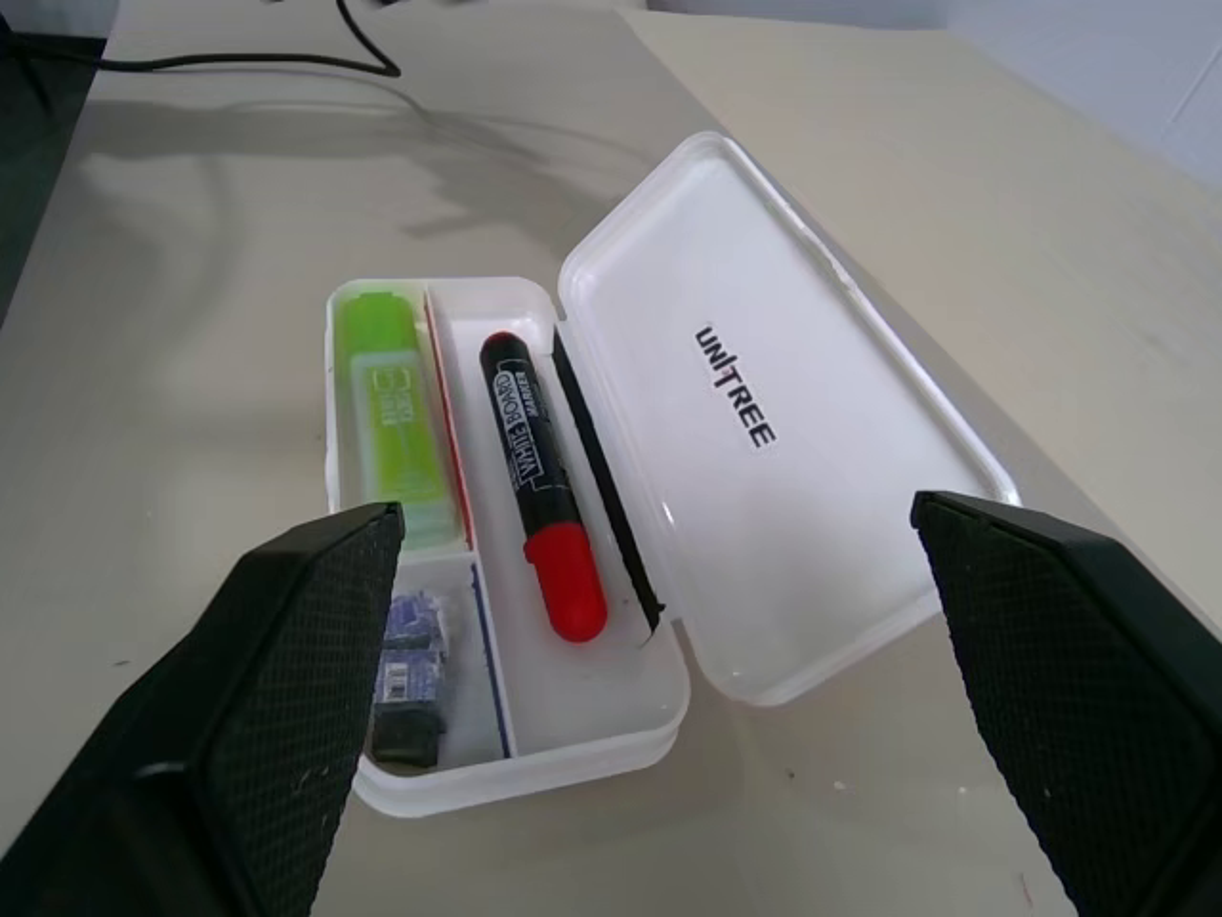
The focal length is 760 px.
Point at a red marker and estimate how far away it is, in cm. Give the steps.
Pixel: (533, 488)
Edges: (516, 495), (565, 480)
Size in the image = sqrt((565 - 516)**2 + (495 - 480)**2) = 51 px
Physical size ~ 1.6 cm
Distance = focal length * physical size / size in the image = 760 * 1.6 / 51 = 23.8 cm
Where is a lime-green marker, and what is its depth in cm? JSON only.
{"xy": [394, 409], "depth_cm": 24.3}
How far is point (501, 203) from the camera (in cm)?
39.8
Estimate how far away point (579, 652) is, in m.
0.217
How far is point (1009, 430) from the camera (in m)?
0.330
